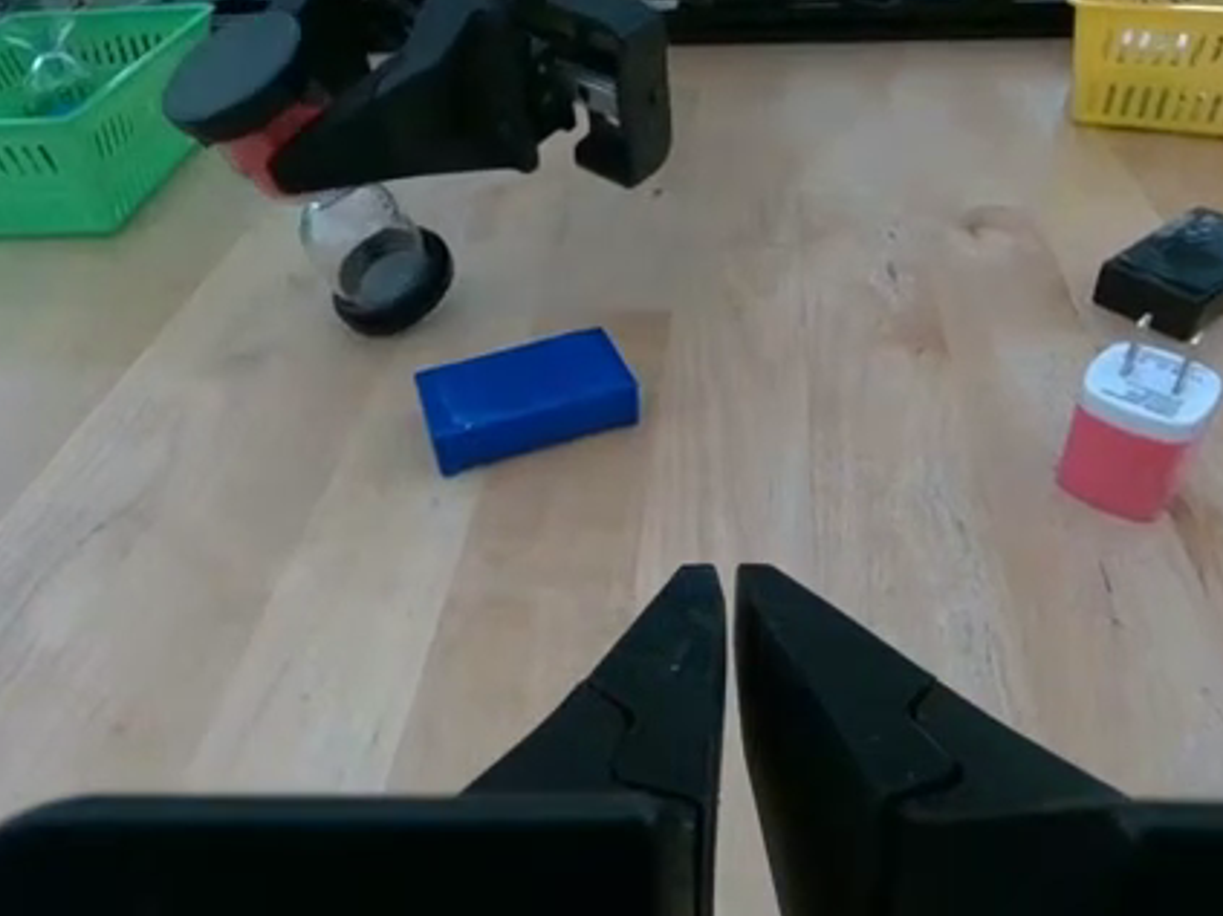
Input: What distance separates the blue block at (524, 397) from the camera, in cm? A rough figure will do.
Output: 27 centimetres
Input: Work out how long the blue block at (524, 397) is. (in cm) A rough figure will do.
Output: 6 centimetres
